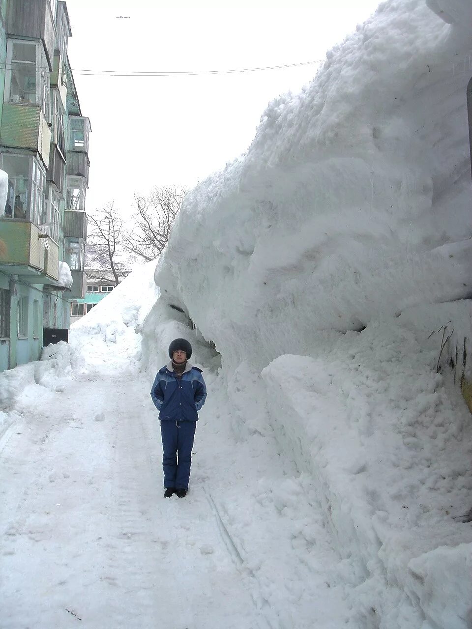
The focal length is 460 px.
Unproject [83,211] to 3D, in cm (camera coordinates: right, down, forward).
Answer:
(-669, -451, 2012)

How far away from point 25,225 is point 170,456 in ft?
24.7

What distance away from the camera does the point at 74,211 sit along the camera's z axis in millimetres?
19391

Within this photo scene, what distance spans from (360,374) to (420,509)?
1.36 meters

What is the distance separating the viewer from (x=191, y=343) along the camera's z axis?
10.4m

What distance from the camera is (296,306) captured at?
576cm

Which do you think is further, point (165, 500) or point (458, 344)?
point (165, 500)

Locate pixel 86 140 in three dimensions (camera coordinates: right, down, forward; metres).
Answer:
(-6.82, -7.96, 20.98)

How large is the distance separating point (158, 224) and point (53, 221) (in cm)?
2434

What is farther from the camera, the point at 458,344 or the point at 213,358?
the point at 213,358

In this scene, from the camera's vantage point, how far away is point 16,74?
37.0 ft

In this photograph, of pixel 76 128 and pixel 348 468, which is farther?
pixel 76 128

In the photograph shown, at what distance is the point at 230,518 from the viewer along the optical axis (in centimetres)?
377

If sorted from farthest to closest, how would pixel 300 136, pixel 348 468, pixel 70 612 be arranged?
pixel 300 136 → pixel 348 468 → pixel 70 612

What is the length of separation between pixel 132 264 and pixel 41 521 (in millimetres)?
39497

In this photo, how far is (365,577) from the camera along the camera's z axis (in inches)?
104

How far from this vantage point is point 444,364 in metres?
3.71

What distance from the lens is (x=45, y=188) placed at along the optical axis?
1291cm

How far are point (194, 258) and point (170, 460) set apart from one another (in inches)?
187

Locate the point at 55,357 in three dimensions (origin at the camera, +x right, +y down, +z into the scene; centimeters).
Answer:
(-511, 123, 1298)

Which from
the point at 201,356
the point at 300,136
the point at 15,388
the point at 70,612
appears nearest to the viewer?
the point at 70,612

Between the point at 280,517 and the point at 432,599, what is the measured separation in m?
1.54

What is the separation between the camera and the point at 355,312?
189 inches
